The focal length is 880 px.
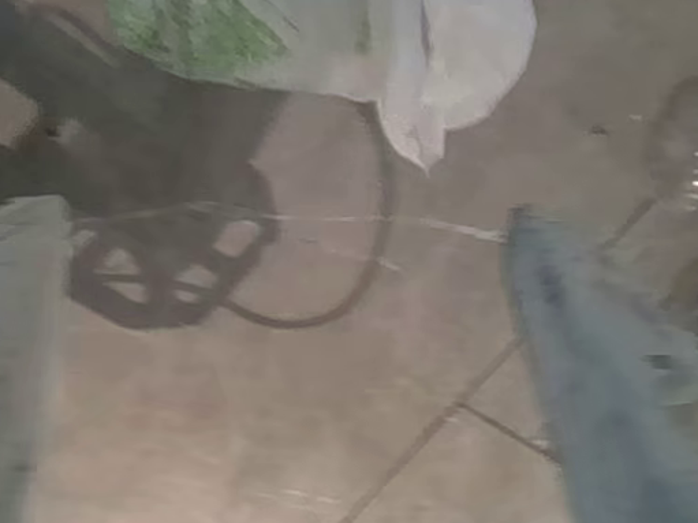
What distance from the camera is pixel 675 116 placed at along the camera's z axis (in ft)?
1.989

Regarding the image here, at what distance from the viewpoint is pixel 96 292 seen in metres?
0.605

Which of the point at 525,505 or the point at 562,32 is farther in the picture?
the point at 525,505

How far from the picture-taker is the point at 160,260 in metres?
0.602

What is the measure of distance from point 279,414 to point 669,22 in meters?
0.371

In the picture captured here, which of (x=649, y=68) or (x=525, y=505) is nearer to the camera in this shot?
(x=649, y=68)

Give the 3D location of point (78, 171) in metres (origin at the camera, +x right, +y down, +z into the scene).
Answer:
(-0.180, -0.060, 0.570)

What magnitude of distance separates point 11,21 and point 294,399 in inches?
13.04

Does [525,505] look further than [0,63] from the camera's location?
Yes

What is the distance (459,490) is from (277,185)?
293 millimetres

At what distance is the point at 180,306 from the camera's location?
24.34 inches

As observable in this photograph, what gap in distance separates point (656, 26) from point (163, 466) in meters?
0.459

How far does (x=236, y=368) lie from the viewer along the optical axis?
643 millimetres

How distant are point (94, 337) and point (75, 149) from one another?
0.141 m

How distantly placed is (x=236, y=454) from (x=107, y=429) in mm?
102

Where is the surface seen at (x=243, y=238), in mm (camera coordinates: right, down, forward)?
(-73, -16, 603)

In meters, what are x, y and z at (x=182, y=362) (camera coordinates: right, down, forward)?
(-0.123, 0.074, 0.635)

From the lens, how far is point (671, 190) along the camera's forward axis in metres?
0.627

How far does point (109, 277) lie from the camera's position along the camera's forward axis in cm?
60.3

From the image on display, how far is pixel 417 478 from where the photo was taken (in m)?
0.701

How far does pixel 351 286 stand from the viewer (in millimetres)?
627
